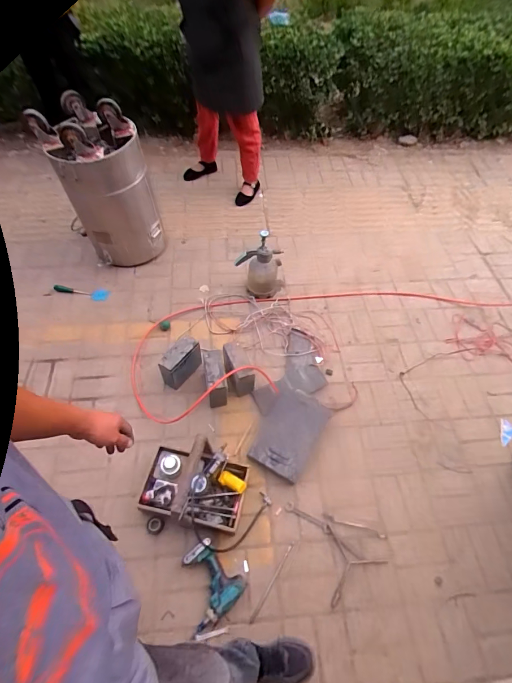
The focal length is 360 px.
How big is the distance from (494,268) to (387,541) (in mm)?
1643

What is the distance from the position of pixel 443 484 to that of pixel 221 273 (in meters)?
1.408

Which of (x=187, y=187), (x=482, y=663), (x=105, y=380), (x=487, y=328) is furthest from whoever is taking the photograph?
(x=187, y=187)

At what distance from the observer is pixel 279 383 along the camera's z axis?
1.602 m

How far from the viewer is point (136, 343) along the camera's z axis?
1.649m

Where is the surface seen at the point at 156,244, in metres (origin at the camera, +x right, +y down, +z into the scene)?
(-0.517, -0.505, 1.897)

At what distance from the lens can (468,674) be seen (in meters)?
1.067

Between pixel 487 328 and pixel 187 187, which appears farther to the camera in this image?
pixel 187 187

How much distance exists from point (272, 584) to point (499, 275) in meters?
1.951

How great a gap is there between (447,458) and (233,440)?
840 mm

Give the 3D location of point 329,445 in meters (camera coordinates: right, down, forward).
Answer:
(0.293, 0.414, 1.444)

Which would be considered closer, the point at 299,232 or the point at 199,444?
the point at 199,444

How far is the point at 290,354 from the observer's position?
167.7 cm

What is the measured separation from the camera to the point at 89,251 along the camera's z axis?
1.948 m

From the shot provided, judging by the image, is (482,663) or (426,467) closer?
(482,663)

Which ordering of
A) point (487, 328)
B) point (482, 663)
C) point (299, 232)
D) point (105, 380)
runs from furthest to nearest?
point (299, 232) > point (487, 328) > point (105, 380) > point (482, 663)

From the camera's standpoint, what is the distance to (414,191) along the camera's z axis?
8.383 ft

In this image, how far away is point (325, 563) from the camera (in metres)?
1.214

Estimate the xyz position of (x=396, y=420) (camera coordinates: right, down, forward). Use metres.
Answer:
(0.585, 0.329, 1.517)

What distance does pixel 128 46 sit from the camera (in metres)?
2.158

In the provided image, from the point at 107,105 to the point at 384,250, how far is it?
154.5cm

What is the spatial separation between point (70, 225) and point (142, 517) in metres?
1.653

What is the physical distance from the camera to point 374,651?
109.2cm
